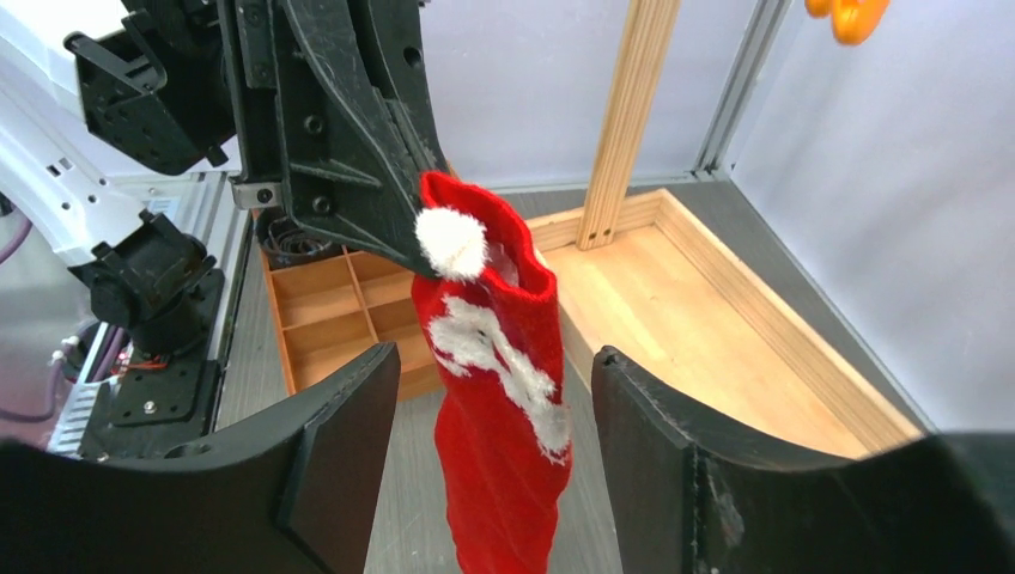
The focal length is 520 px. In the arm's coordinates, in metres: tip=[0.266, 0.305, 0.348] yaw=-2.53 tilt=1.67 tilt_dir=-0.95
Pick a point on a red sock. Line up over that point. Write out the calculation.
Red sock: at (487, 311)
Spot straight below the gripper: (490, 355)
Error right in the image ≈ -0.002 m
Error up in the image ≈ 0.000 m
Image right, in the arm's axes = (cos(yaw), sin(yaw)) = (cos(-2.53), sin(-2.53)) = (-0.819, -0.574)
Image up, in the arm's axes = (-sin(yaw), cos(yaw)) = (0.574, -0.819)
Move = error right × image right + error up × image up = -0.002 × (-0.819, -0.574) + 0.000 × (0.574, -0.819) = (0.002, 0.001) m
New position = tip + move = (0.266, 0.305) + (0.002, 0.001) = (0.268, 0.306) m
Distance to move = √(0.002² + 0.001²) = 0.002 m
Lined up before moving (within 0.02 m)? 0.002 < 0.02, so yes
